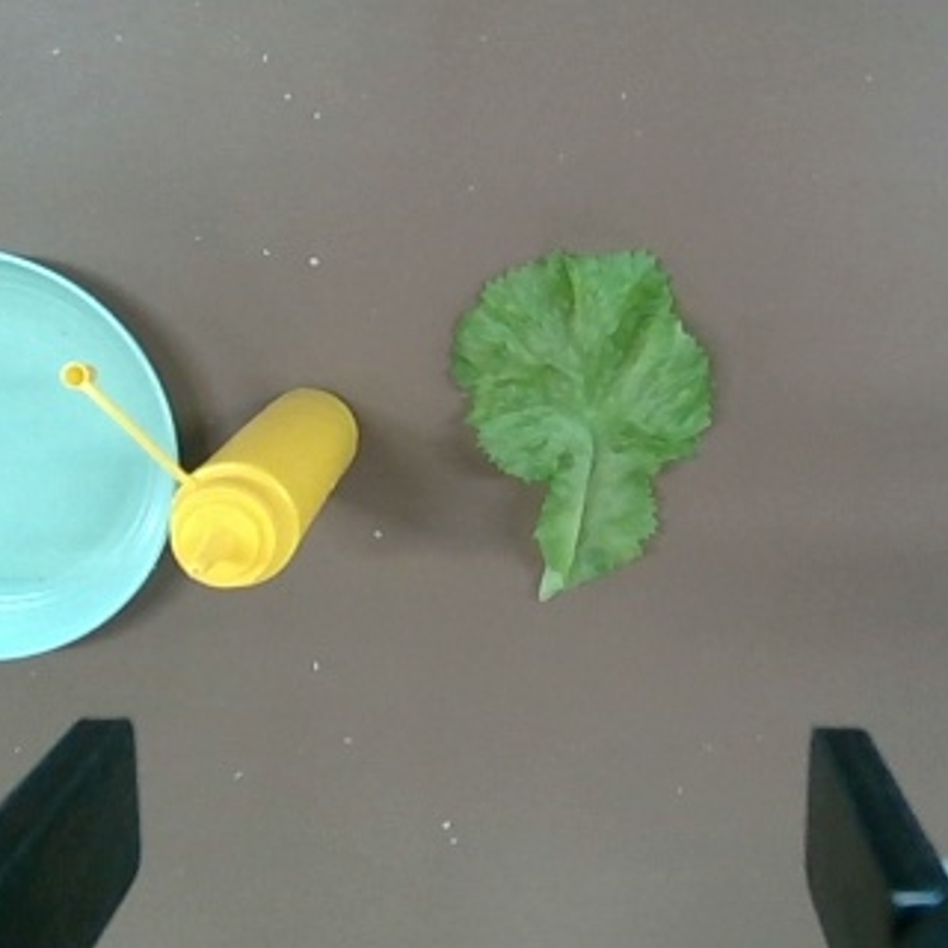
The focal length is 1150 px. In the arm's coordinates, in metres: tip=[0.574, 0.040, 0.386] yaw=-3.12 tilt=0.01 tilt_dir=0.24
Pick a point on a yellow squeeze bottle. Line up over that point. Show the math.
Yellow squeeze bottle: pixel (244, 511)
Going straight down, the gripper lands at: (538, 368)
Gap right in the image ≈ -0.102 m
Gap up in the image ≈ -0.029 m
Image right, in the arm's axes = (cos(yaw), sin(yaw)) = (cos(-3.12), sin(-3.12)) = (-1.000, -0.022)
Image up, in the arm's axes = (-sin(yaw), cos(yaw)) = (0.022, -1.000)
Move = gap right · image right + gap up · image up = -0.102 · (-1.000, -0.022) + (-0.029) · (0.022, -1.000) = (0.101, 0.031) m
Goal = tip + move = (0.574, 0.040) + (0.101, 0.031) = (0.675, 0.071) m
Length of the move = √(0.101² + 0.031²) = 0.106 m
Lined up to begin with (within 0.02 m)? 0.106 ≥ 0.02, so no
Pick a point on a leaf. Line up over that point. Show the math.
Leaf: pixel (582, 368)
Going straight down, the gripper lands at: (538, 368)
Gap right in the image ≈ 0.020 m
Gap up in the image ≈ 0.001 m
Image right, in the arm's axes = (cos(yaw), sin(yaw)) = (cos(-3.12), sin(-3.12)) = (-1.000, -0.022)
Image up, in the arm's axes = (-sin(yaw), cos(yaw)) = (0.022, -1.000)
Move = gap right · image right + gap up · image up = 0.020 · (-1.000, -0.022) + 0.001 · (0.022, -1.000) = (-0.020, -0.001) m
Goal = tip + move = (0.574, 0.040) + (-0.020, -0.001) = (0.554, 0.039) m
Length of the move = √((-0.020)² + (-0.001)²) = 0.02002 m
Lined up to begin with (within 0.02 m)? 0.02002 ≥ 0.02, so no
